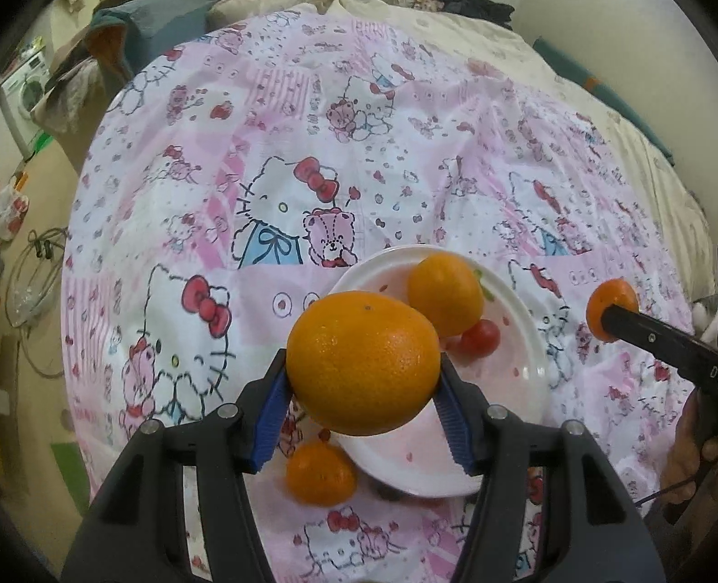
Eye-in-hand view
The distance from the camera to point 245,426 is 3 inches.
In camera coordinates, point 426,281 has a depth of 8 inches.
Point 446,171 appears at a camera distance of 11 inches.
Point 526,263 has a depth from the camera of 10 inches.
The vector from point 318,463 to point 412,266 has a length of 7 inches.
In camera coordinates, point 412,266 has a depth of 9 inches.
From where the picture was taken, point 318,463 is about 6 inches away.
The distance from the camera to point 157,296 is 6 inches.
